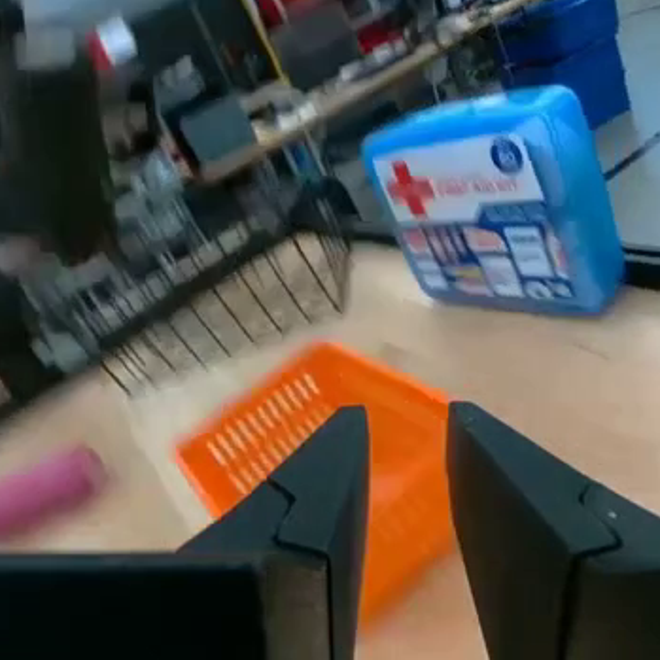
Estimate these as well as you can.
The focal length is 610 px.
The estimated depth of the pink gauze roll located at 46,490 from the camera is 0.45 metres.
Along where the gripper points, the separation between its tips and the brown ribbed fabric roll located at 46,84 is 0.16 metres.
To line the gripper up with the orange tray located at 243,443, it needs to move 0.07 metres to the left.
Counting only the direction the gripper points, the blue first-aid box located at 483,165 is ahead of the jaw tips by 0.27 metres.
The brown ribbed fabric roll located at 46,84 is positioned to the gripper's left.
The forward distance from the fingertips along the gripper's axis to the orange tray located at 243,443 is 0.21 metres.
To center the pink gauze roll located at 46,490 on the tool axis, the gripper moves 0.23 metres to the left and 0.22 metres down.
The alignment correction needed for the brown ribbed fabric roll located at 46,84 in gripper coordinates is 0.13 metres to the left and 0.06 metres up.
